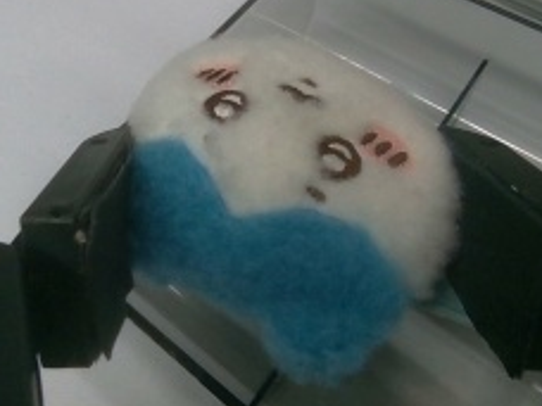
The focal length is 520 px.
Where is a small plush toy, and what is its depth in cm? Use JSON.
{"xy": [295, 195], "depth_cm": 6.7}
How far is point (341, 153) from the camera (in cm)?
6.9
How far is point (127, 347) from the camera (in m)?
0.143
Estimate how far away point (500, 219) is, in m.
0.074
